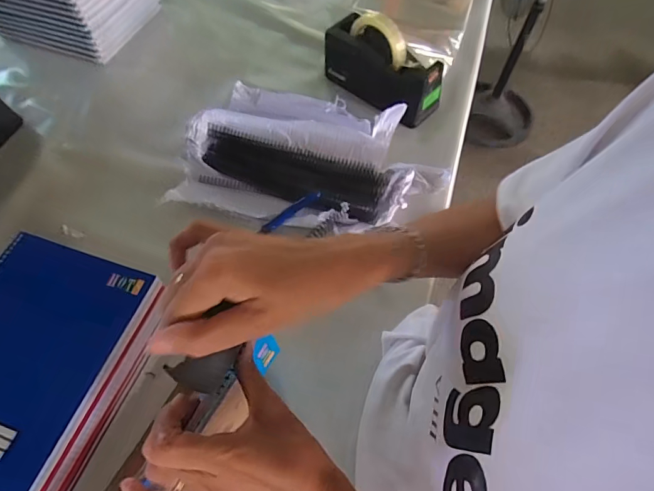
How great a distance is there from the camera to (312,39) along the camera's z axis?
0.765 meters

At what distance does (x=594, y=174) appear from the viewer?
23.3cm

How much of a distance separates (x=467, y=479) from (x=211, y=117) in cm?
59.3

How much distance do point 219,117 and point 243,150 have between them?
0.072 meters

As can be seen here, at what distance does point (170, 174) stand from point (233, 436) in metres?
0.463

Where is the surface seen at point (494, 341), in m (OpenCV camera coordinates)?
(0.101, 0.058, 0.247)

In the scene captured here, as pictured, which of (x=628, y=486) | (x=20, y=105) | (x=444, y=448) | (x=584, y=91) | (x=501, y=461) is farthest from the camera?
(x=584, y=91)

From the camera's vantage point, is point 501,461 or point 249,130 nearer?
point 501,461

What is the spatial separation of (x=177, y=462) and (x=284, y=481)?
7.5 cm

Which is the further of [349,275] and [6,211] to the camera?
[6,211]

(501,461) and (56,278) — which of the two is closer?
(501,461)

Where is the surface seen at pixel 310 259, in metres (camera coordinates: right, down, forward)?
(-0.010, 0.009, 0.250)

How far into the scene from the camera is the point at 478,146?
1.596 m

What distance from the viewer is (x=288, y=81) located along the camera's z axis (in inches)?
28.72

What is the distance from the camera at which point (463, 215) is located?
34.4 centimetres

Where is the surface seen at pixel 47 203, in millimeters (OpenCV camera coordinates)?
(-406, -61, 595)

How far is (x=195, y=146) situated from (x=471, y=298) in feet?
1.592

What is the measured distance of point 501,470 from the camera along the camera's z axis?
0.208 m

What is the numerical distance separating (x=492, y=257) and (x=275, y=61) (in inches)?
24.36

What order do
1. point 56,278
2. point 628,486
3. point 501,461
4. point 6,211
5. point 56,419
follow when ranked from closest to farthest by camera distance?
point 628,486
point 501,461
point 56,419
point 56,278
point 6,211

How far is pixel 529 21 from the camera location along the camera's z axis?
128.3 cm

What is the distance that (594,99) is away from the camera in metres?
1.616

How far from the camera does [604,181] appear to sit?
0.727ft
